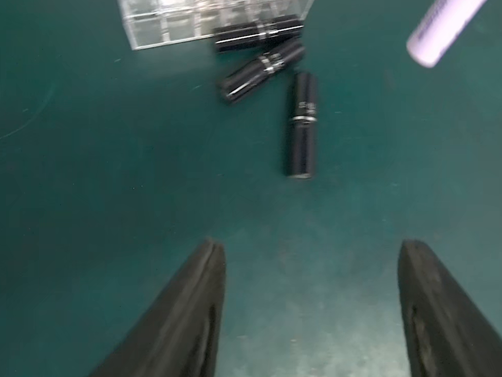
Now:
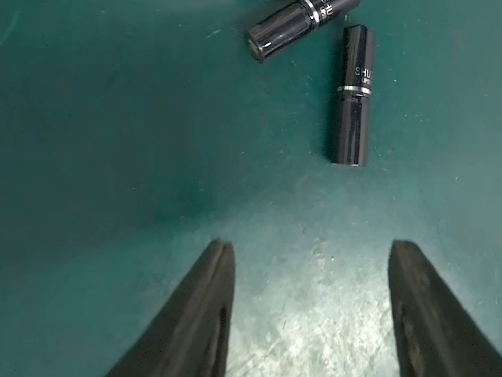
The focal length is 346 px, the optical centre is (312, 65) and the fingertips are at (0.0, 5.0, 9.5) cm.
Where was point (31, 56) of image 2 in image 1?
[62, 115]
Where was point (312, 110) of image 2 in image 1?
[272, 139]
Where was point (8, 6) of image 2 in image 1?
[45, 81]
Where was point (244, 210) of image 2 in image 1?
[222, 220]
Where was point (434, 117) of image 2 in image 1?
[372, 138]
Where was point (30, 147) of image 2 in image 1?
[60, 182]
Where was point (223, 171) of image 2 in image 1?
[204, 190]
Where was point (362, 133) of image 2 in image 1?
[310, 151]
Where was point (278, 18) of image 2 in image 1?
[242, 72]
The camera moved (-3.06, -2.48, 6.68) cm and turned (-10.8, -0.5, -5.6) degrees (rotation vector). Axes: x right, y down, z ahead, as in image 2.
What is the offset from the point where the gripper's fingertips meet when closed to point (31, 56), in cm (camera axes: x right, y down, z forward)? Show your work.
Match in image 1: (62, 115)
Lens distortion: small
With the camera's turn undone = (62, 115) rotated by (10.8, 0.5, 5.6) degrees = (67, 25)
Parallax in x = 67 - 31 = 36 px
Pixels from centre = 67 - 312 = -245 px
Depth = (focal length × move right - pixels from centre × move ahead) / parallax = (346 × (-3.06) - (-245) × 6.68) / 36 = (-1058.76 - (-1636.6)) / 36 = 577.84 / 36 = 16.1 cm
Right of the camera = (x - centre x) × depth / focal length = (31 - 312) × 16.1 / 346 = -13.1 cm
Down from the camera = (y - centre y) × depth / focal length = (56 - 65) × 16.1 / 346 = -0.4 cm
Offset = (right, down, depth) - fingertips = (-13.1, -0.4, 16.1) - (0.0, 5.0, 9.5) = (-13.1, -5.4, 6.6) cm
Would closing now pinch that exact spot? no
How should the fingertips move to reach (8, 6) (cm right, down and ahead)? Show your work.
Match in image 1: (45, 81)
Lens distortion: small
With the camera's turn undone = (45, 81) rotated by (10.8, 0.5, 5.6) degrees = (48, -11)
Parallax in x = 48 - 8 = 40 px
Pixels from centre = 48 - 312 = -264 px
Depth = (focal length × move right - pixels from centre × move ahead) / parallax = (346 × (-3.06) - (-264) × 6.68) / 40 = (-1058.76 - (-1763.52)) / 40 = 704.76 / 40 = 17.6 cm
Right of the camera ≈ -15.6 cm
Down from the camera ≈ -2.8 cm
Offset = (right, down, depth) - fingertips = (-15.6, -2.8, 17.6) - (0.0, 5.0, 9.5) = (-15.6, -7.8, 8.1) cm
Would closing now pinch that exact spot? no
